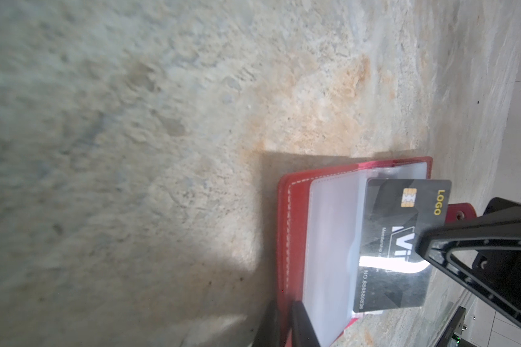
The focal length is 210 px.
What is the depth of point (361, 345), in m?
0.16
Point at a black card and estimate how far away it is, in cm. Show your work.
Position in the image: (406, 205)
Opposite edges: (393, 308), (409, 179)
Size in pixels = sqrt((409 - 393)^2 + (308 - 179)^2) = 130 px
Actual size ≈ 8.4 cm
Distance from the camera = focal length * actual size / size in pixels = 210 * 8.4 / 130 = 13.6 cm
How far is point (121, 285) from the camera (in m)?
0.06
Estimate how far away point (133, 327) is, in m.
0.06
